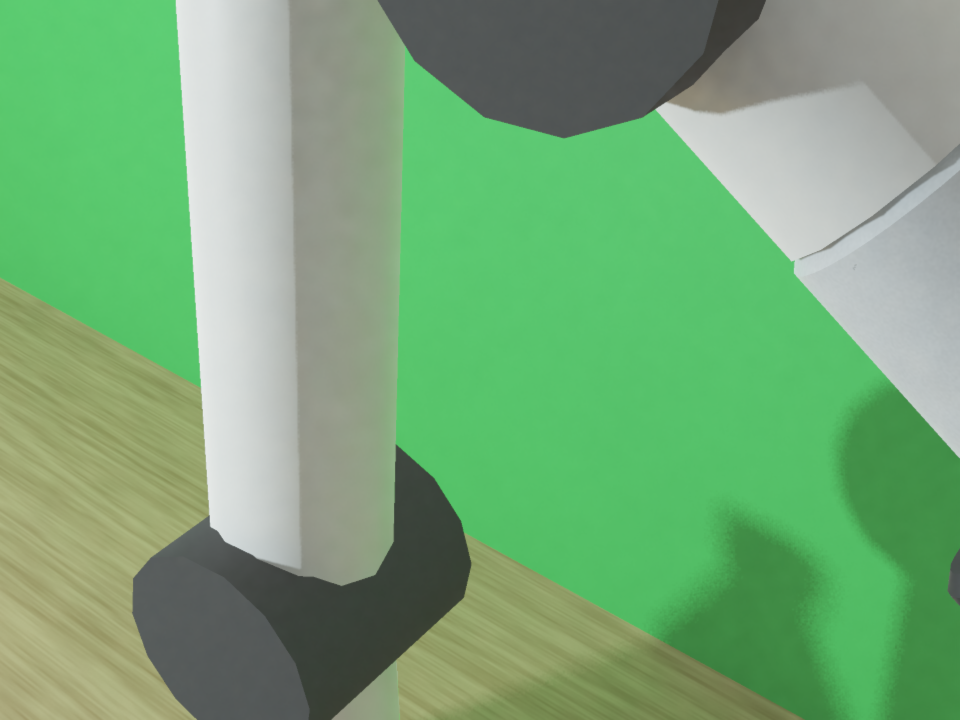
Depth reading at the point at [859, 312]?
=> Looking through the camera, the point at [859, 312] is about 269 mm away.
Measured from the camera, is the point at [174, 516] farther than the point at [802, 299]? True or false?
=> True.
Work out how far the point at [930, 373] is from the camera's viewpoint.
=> The z-distance from the camera to the point at [930, 373] is 266 mm.
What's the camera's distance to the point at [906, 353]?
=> The point at [906, 353] appears at a camera distance of 267 mm.
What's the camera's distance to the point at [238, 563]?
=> From where the picture was taken, the point at [238, 563] is about 454 mm away.
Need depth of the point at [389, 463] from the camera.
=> From where the picture was taken, the point at [389, 463] is about 459 mm away.
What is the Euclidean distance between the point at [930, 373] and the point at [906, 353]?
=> The vector from the point at [930, 373] to the point at [906, 353] has a length of 5 mm.
